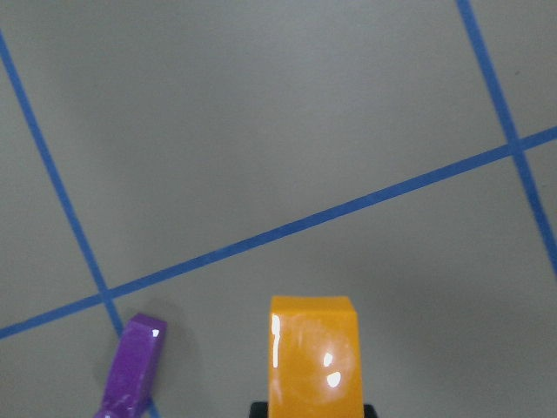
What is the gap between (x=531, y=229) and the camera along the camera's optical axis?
0.336m

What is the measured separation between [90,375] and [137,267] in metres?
0.121

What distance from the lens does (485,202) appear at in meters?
0.339

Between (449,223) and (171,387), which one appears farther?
(171,387)

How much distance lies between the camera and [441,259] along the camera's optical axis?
1.139 feet

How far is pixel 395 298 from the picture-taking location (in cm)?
35.5

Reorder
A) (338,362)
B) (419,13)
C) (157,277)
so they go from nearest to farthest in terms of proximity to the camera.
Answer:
(338,362)
(419,13)
(157,277)

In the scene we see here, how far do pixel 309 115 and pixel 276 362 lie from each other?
25.3 centimetres

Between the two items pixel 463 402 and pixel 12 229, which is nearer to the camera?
pixel 463 402

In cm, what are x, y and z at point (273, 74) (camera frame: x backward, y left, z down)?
(-35.2, 0.5, -11.6)

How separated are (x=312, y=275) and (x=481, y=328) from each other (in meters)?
0.153

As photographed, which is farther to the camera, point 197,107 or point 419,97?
point 197,107

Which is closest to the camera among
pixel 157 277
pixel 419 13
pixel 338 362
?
pixel 338 362

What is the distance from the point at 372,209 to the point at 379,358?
5.27 inches

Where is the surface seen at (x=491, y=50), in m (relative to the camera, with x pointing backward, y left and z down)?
(-0.329, -0.173, -0.129)

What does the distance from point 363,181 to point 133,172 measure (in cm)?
21.0

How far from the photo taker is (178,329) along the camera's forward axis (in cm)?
38.1

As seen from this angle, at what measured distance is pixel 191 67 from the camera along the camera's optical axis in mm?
361

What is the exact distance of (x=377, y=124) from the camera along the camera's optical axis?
345 millimetres

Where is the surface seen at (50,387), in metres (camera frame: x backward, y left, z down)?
(-0.402, 0.230, 0.181)

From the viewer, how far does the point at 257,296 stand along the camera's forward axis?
36.9 cm

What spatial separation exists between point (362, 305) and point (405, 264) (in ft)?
0.172

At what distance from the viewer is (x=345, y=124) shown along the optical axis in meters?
0.348
